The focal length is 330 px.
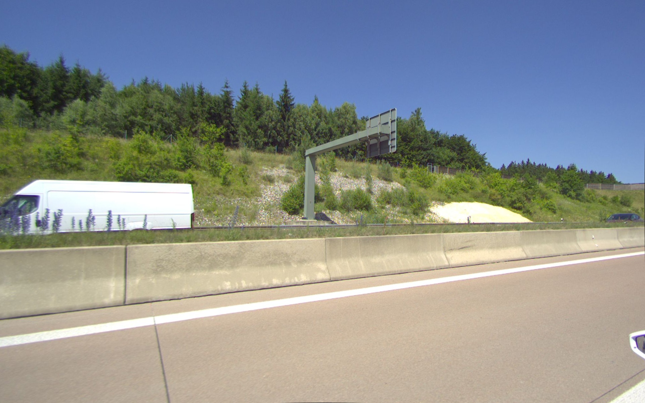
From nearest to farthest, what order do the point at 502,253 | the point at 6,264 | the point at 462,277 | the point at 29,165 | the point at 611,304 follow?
the point at 6,264, the point at 611,304, the point at 462,277, the point at 502,253, the point at 29,165

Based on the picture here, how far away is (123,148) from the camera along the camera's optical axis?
3409 centimetres

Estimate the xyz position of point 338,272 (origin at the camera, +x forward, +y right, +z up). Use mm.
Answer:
(6684, 274, -1329)

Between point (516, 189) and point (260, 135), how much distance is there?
50.4 metres

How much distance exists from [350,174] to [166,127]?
3514 centimetres

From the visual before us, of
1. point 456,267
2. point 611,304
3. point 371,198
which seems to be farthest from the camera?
point 371,198

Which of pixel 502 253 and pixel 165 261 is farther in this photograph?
pixel 502 253

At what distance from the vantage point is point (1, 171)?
2562 cm

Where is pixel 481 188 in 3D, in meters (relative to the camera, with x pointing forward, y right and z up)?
(57.12, 26.99, 2.61)

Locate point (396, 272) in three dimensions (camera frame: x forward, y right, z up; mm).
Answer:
(7202, 1569, -1425)

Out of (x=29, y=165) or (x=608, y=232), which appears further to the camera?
(x=29, y=165)

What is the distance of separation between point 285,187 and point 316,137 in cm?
3399

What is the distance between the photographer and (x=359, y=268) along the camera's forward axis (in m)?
6.99

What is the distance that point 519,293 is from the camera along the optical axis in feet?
18.7

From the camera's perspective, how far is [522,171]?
64.8m

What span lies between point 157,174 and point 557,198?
222 feet

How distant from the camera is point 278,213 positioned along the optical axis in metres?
32.8

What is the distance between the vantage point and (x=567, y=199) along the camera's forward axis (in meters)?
73.0

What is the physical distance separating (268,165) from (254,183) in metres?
8.80

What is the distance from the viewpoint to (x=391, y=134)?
23.2 m

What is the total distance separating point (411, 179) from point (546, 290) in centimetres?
4982

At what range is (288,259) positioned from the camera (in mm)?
6323

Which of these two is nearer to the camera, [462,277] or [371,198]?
[462,277]
